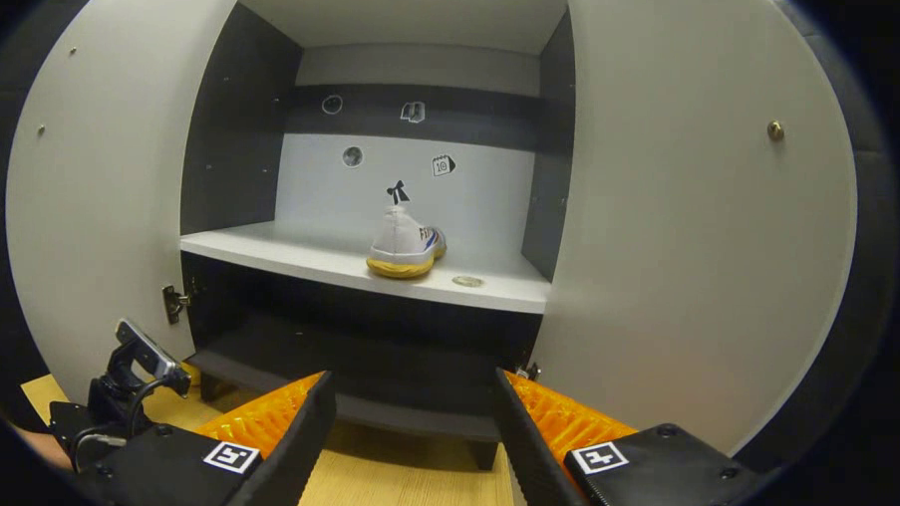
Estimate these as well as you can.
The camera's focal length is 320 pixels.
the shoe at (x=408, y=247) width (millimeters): 66
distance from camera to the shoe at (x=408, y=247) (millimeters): 304
